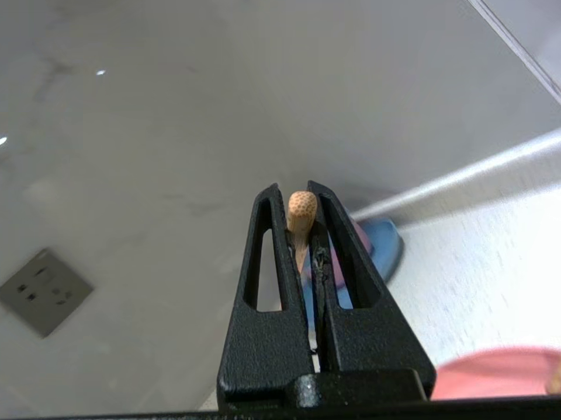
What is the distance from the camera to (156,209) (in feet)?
1.891

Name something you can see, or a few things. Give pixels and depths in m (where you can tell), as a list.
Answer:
- socket (42, 291): 0.490 m
- blue dish (387, 248)
- white counter (481, 279)
- salmon-pink plate (515, 373)

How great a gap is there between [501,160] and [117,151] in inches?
19.89

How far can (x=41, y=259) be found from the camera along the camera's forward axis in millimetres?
497

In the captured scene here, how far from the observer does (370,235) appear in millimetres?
548

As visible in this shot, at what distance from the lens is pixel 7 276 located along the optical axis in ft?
1.569

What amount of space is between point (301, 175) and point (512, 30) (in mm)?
380

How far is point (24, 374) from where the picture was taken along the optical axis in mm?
466

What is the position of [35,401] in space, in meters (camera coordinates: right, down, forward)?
(-0.312, 0.244, 0.466)

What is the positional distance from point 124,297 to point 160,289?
0.052 metres

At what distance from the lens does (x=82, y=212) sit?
531mm

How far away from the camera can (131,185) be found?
0.567m

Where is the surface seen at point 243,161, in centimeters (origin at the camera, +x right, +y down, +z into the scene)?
(-6.4, -8.2, 65.0)

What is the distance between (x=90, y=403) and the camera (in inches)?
19.19

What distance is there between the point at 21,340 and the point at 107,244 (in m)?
0.159
